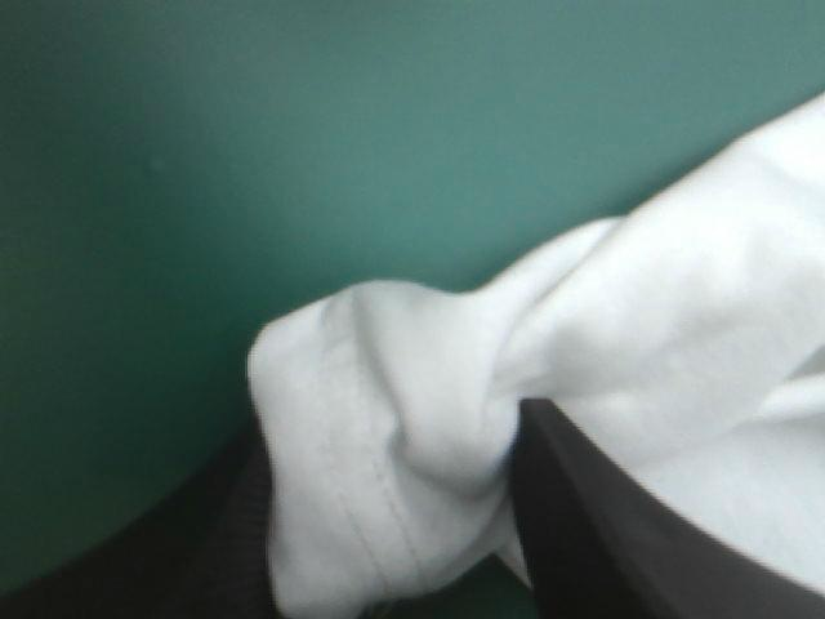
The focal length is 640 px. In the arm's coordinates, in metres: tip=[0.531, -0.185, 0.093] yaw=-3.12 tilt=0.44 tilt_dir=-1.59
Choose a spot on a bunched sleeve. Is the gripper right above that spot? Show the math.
Bunched sleeve: pixel (401, 437)
Going straight down, the gripper lands at: (415, 445)
Error right in the image ≈ -0.003 m
Error up in the image ≈ 0.004 m
Image right, in the arm's axes = (cos(yaw), sin(yaw)) = (cos(-3.12), sin(-3.12)) = (-1.000, -0.022)
Image up, in the arm's axes = (-sin(yaw), cos(yaw)) = (0.022, -1.000)
Move = error right × image right + error up × image up = -0.003 × (-1.000, -0.022) + 0.004 × (0.022, -1.000) = (0.003, -0.004) m
Target = tip + move = (0.531, -0.185) + (0.003, -0.004) = (0.534, -0.189) m
Length of the move = √(0.003² + (-0.004)²) = 0.005 m
Lined up (within 0.02 m)? 0.005 < 0.02, so yes
